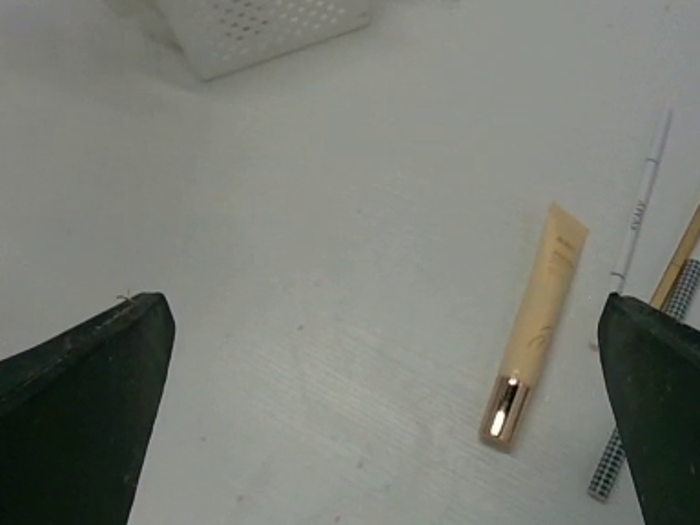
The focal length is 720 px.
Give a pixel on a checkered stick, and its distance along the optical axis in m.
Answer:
(606, 469), 0.327 m

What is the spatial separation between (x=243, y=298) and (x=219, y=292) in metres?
0.014

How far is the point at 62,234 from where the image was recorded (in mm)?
430

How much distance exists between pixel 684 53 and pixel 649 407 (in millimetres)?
366

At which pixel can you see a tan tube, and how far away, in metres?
(533,323), 0.349 metres

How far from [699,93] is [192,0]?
298 mm

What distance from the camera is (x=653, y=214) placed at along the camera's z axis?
37.8cm

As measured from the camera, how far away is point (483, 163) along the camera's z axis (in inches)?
16.02

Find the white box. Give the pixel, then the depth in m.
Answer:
[259,4], 0.418 m

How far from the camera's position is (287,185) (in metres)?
0.420

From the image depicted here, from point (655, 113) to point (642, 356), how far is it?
32.3 cm

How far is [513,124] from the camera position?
41.4cm

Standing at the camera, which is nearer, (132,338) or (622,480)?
(132,338)

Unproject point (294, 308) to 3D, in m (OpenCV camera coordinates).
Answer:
(-0.029, 0.024, 0.388)

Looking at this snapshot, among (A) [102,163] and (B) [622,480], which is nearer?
(B) [622,480]

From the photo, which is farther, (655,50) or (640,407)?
(655,50)

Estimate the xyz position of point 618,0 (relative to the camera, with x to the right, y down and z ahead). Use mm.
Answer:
(172, -167, 439)

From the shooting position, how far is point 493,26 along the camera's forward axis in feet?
1.463

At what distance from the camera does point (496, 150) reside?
1.342 ft

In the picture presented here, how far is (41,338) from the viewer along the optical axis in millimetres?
404

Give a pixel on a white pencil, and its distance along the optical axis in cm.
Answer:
(642, 195), 38.0 cm
